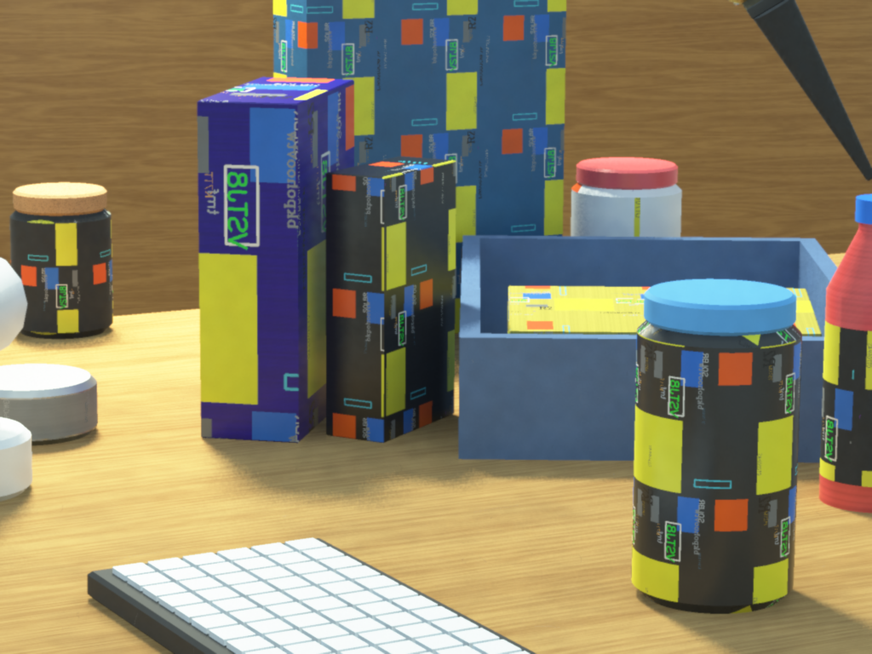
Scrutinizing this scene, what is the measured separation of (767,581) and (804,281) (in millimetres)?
645

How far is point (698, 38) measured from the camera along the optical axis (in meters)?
4.889

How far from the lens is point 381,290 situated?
62.93 inches

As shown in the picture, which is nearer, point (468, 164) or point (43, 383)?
point (43, 383)

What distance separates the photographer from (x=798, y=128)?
496.1 cm

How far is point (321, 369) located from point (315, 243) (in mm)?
84

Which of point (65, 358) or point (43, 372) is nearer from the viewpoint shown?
point (43, 372)

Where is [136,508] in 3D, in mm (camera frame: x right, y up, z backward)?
(-167, -102, -1463)

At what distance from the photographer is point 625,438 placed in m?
1.575

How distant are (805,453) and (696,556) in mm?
323

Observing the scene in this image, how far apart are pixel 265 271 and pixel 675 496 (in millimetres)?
414

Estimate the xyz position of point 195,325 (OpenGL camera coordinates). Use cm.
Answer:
(-18.2, 0.1, -197.8)

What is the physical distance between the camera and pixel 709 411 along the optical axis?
1.254m

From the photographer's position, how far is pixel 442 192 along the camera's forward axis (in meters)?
1.651

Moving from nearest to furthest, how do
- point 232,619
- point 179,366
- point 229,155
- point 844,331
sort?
point 232,619 < point 844,331 < point 229,155 < point 179,366

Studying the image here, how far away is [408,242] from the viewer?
63.70 inches

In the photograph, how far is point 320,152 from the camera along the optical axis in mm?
1635

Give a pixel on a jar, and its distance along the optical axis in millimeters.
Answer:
(63, 259), 1907 millimeters
